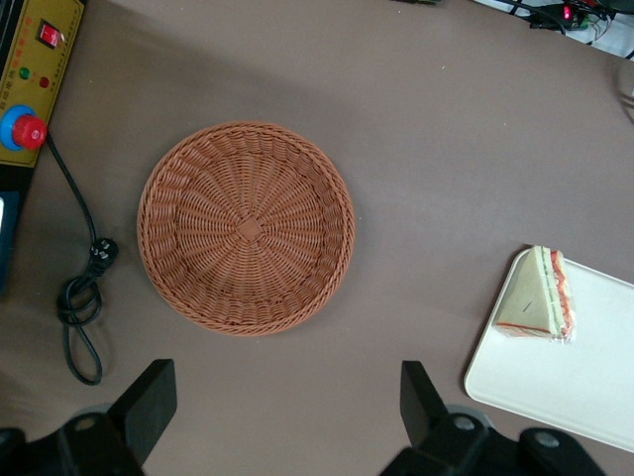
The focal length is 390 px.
Find the basket and give the pixel. Not visible? Then just say "unknown".
(245, 226)
The surface at (113, 242) is how far from the camera? I need it in inches.
roughly 21.6 in
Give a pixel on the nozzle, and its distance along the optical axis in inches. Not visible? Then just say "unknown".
unknown
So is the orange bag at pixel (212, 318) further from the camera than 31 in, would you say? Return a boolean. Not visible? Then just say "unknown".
unknown
At which pixel can you see the sandwich, and how far away, in inches? Not visible? Then just say "unknown".
(536, 296), 21.9 in
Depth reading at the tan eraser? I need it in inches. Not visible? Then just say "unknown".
unknown
